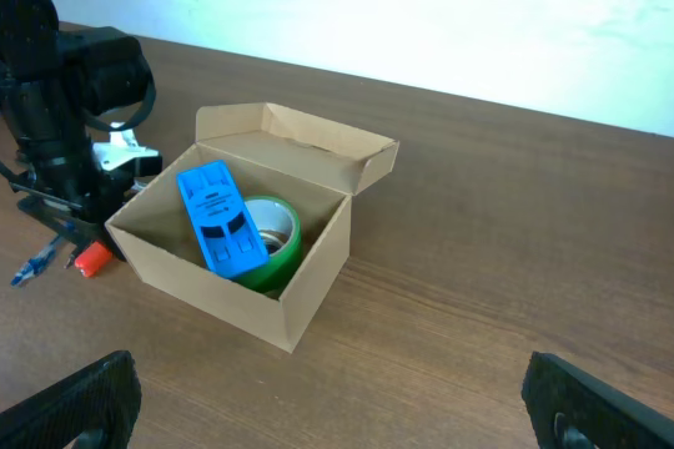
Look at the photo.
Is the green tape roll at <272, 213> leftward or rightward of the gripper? left
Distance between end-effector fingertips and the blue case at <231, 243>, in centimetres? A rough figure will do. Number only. 29
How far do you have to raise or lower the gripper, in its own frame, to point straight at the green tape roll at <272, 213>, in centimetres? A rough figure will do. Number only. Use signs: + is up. -10
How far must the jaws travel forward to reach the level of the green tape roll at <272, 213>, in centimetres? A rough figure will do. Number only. 32
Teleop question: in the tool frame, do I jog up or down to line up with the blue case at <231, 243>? down
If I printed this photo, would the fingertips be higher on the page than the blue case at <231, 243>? no
